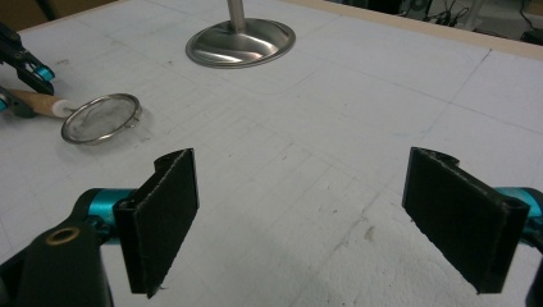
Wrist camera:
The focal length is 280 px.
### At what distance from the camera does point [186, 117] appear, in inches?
Around 10.5 in

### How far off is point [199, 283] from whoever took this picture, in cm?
Around 15.7 cm

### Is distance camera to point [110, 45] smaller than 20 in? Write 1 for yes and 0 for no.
1

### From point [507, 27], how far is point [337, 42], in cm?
Around 212.0 cm

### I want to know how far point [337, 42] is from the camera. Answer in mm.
Around 354 mm

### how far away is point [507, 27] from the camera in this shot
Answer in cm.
Around 177.1 cm

